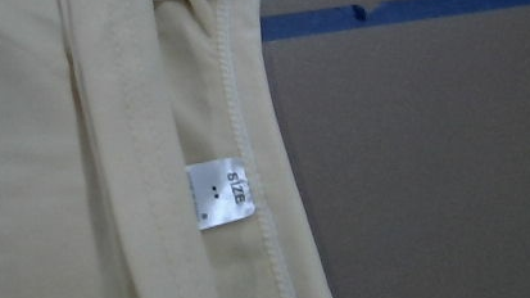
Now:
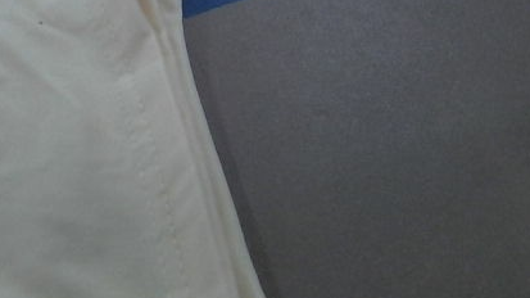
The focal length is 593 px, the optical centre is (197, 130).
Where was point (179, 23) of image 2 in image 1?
[257, 43]
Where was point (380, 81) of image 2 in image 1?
[441, 144]
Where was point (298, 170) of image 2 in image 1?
[366, 219]
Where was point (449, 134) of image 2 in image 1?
[496, 205]
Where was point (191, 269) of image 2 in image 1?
out of view
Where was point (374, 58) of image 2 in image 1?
[437, 120]
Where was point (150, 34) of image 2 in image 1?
[233, 54]
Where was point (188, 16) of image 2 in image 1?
[264, 39]
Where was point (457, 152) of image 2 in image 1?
[501, 222]
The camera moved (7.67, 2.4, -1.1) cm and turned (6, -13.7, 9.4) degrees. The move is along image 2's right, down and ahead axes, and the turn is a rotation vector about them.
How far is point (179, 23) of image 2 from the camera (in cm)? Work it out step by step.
In image 1: (257, 43)
Lens distortion: small
Corrected for the turn = (257, 43) rotated by (-6, 13.7, -9.4) degrees = (394, 82)
Shift in x = 394 - 179 = 215 px
Pixels from centre = 394 - 197 = 197 px
Depth = (focal length * move right - pixels from centre * move ahead) / shift = (593 * 7.67 - 197 * (-1.1)) / 215 = (4548.31 - (-216.7)) / 215 = 4765.01 / 215 = 22.2 cm
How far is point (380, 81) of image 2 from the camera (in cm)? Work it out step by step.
In image 1: (441, 144)
Lens distortion: small
Corrected for the turn = (441, 144) rotated by (-6, 13.7, -9.4) degrees = (634, 154)
Shift in x = 634 - 380 = 254 px
Pixels from centre = 634 - 197 = 437 px
Depth = (focal length * move right - pixels from centre * move ahead) / shift = (593 * 7.67 - 437 * (-1.1)) / 254 = (4548.31 - (-480.7)) / 254 = 5029.01 / 254 = 19.8 cm
